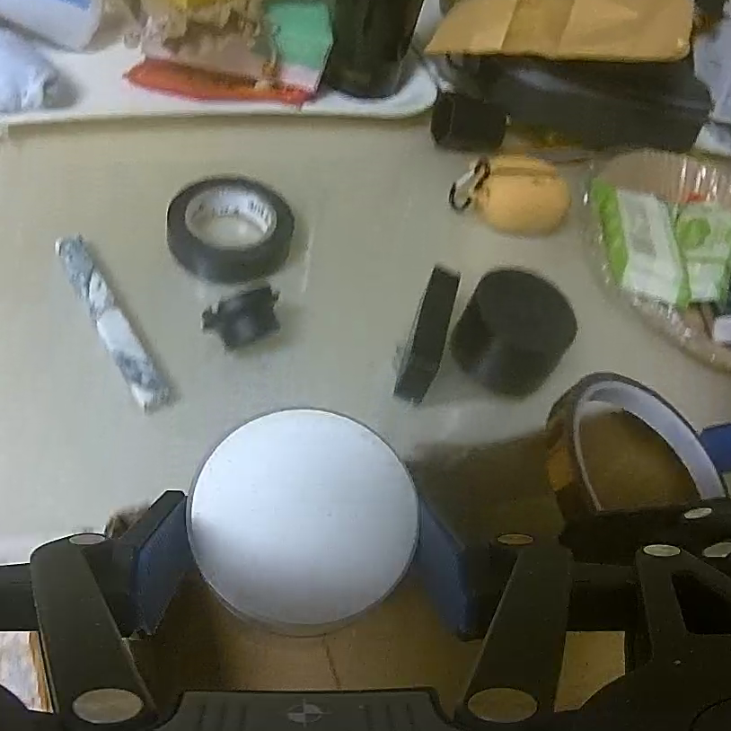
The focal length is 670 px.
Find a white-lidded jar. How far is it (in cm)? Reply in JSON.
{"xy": [305, 512], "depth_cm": 14.0}
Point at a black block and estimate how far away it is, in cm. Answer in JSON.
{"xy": [431, 332], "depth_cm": 31.1}
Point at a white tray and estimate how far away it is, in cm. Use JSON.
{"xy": [162, 105], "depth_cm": 42.7}
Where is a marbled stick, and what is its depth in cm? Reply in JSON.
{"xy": [112, 323], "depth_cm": 32.0}
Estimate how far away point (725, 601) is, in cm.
7.7
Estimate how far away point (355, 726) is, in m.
0.059
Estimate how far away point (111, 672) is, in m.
0.067
